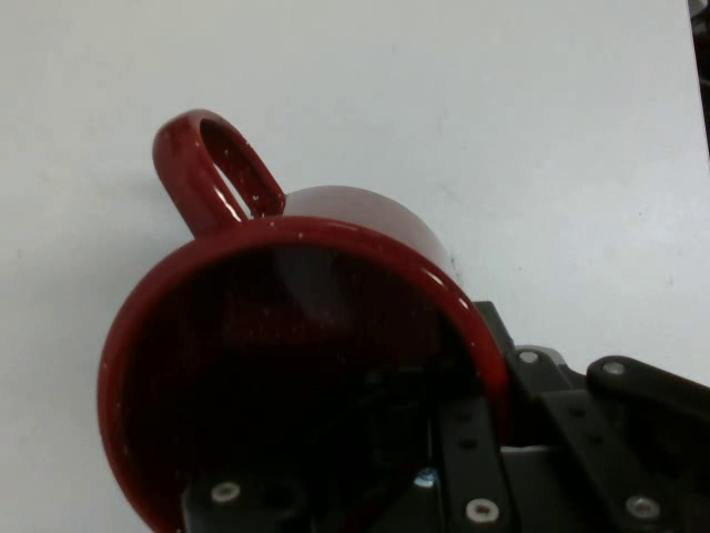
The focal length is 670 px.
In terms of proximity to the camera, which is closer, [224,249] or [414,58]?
[224,249]

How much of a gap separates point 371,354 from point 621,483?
0.13 meters

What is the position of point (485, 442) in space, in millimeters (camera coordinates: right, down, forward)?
(22, 30, 113)

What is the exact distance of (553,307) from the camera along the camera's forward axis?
0.939ft

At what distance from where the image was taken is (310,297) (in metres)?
0.22

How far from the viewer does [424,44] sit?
287 mm

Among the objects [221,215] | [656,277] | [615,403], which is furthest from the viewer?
[656,277]

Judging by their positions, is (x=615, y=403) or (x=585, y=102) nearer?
(x=615, y=403)

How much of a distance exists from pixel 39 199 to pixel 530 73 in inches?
8.50

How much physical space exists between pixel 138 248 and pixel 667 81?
0.23 meters

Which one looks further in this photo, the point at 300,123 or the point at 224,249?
the point at 300,123

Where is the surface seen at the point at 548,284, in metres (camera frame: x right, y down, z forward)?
(0.082, 0.008, 0.286)

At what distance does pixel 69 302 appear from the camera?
0.29 metres

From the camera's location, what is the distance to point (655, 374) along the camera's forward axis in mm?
140

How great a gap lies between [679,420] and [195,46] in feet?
0.78

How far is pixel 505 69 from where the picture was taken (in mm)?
286

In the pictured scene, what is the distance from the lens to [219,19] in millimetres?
287

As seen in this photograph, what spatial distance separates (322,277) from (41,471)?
164mm

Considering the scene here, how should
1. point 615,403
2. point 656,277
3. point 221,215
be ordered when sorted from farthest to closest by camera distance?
point 656,277 → point 221,215 → point 615,403

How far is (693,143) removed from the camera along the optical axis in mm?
285

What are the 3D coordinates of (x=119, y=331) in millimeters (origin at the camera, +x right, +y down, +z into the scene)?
(-51, 14, 147)

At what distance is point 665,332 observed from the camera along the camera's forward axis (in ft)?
0.94

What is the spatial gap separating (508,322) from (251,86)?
14.9 centimetres
